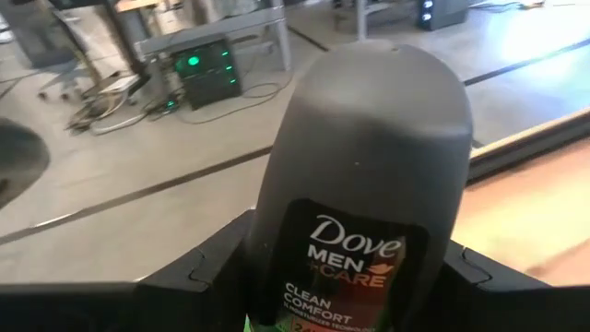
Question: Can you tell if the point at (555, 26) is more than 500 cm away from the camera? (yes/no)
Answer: no

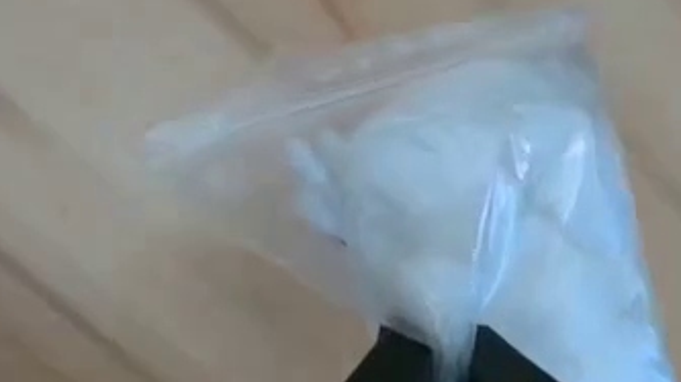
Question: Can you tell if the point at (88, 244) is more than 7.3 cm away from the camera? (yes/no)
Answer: yes

